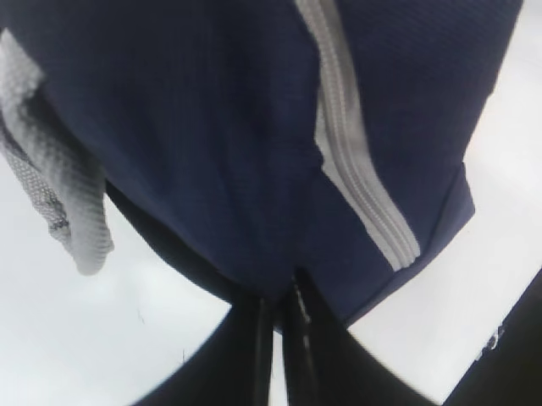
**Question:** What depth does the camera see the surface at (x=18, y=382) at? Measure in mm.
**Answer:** approximately 323 millimetres

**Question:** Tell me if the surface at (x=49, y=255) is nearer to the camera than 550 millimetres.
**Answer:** yes

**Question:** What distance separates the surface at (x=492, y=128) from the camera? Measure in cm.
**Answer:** approximately 30.5 centimetres

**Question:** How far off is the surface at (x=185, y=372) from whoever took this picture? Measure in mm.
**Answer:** approximately 70 millimetres

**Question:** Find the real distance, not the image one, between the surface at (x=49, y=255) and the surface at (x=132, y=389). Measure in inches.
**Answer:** approximately 4.9 inches

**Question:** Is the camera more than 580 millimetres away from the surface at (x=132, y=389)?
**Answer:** no

